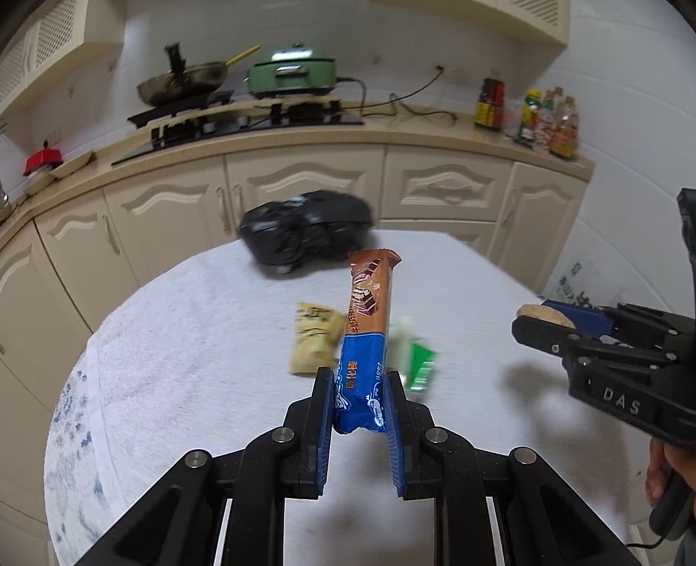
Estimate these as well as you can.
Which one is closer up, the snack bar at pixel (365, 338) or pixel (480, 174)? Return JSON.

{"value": "snack bar at pixel (365, 338)"}

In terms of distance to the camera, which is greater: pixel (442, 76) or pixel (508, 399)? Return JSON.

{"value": "pixel (442, 76)"}

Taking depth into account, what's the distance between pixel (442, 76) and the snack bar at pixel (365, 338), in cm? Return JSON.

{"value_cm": 140.6}

